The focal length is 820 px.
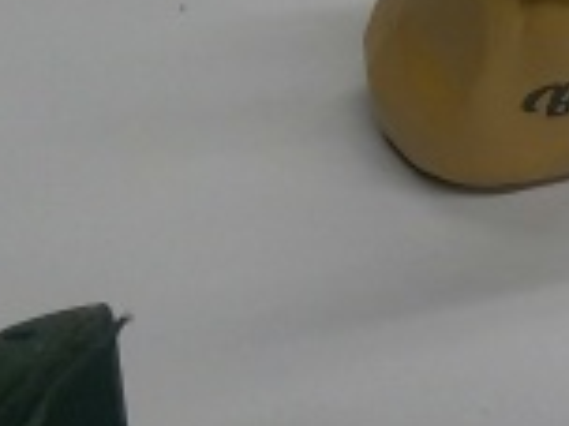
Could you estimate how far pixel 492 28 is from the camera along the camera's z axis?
0.182 metres

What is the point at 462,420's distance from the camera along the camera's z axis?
16.6cm

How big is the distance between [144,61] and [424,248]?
0.108 meters

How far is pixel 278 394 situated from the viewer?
0.172 m

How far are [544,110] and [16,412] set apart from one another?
0.503 ft

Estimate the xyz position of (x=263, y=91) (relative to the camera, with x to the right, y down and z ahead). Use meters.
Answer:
(-0.005, -0.035, 0.248)

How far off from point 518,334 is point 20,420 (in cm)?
13.3

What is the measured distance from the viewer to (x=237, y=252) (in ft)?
0.663

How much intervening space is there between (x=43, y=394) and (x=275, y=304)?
0.114 metres

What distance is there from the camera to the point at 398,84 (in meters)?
0.209

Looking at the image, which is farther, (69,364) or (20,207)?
(20,207)

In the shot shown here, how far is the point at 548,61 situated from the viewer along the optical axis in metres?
0.184

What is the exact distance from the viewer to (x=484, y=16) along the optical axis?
181mm

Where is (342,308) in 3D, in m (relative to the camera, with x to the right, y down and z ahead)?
(0.014, 0.022, 0.189)

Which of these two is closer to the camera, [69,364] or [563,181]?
[69,364]

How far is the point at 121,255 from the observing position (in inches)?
7.93

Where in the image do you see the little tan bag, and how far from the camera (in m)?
(552,9), 0.177 m
